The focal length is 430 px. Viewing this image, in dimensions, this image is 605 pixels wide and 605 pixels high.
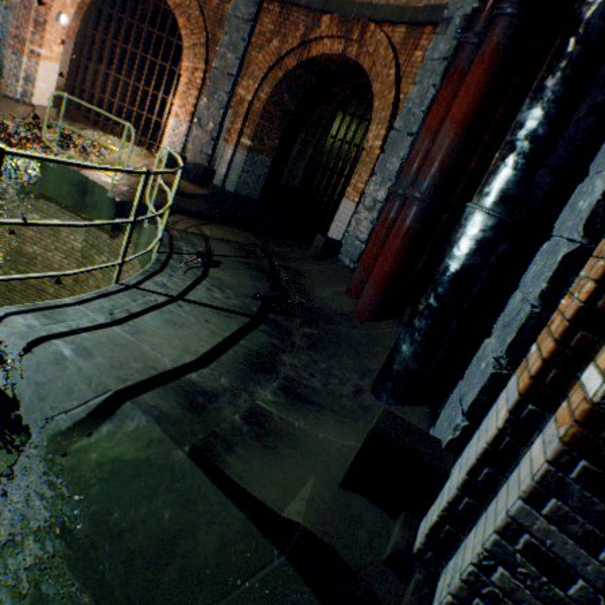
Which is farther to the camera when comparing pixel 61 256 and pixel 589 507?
pixel 61 256

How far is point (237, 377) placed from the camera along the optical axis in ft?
12.5

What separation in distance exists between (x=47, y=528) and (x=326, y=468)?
159 centimetres

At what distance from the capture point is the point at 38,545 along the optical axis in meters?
2.10

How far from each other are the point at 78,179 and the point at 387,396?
24.0 feet

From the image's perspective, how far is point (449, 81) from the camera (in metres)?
5.75

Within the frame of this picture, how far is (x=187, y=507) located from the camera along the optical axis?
2.43 metres

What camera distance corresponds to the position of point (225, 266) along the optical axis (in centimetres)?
653

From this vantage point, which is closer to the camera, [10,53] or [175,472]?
[175,472]

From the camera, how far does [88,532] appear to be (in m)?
2.17

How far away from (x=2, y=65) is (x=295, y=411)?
11927 mm

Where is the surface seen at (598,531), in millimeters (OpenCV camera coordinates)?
(1040, 805, 1500)

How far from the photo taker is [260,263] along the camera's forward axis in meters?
7.43

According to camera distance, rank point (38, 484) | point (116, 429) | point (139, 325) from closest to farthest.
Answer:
point (38, 484), point (116, 429), point (139, 325)

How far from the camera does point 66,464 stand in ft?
7.93

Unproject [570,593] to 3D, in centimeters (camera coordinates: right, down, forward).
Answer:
(97, 106, 155)

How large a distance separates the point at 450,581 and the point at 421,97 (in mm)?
6972

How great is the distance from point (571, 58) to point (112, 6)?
49.4ft

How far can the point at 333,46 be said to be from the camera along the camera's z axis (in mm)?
9108

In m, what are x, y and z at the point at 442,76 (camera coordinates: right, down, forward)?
(2.18, -3.50, 6.71)

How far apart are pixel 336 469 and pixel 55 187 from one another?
8.09 m

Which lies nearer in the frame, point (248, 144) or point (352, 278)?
point (352, 278)

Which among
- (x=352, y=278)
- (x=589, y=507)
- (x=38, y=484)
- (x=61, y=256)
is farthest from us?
(x=61, y=256)
